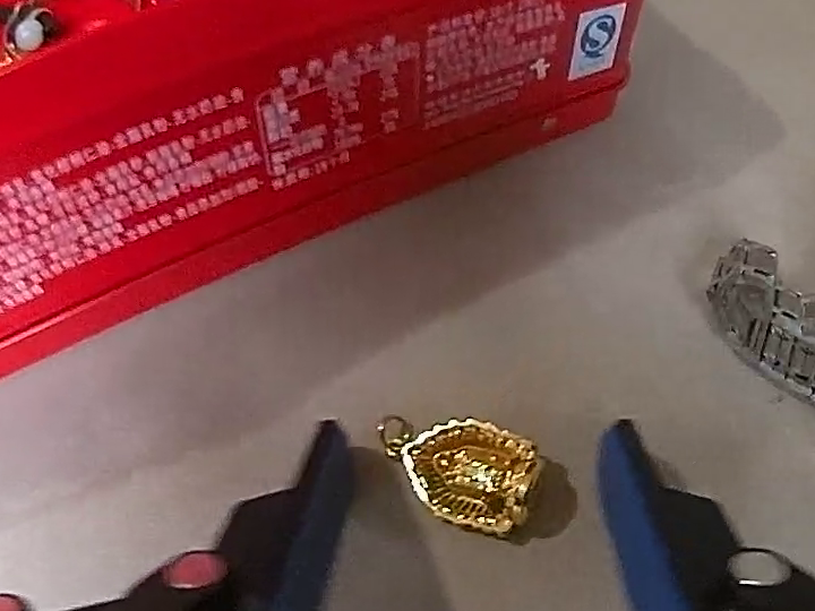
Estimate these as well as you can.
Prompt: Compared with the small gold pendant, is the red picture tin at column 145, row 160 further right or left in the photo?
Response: left

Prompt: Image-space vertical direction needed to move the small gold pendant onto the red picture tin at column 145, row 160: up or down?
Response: up

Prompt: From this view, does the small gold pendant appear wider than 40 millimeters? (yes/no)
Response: No

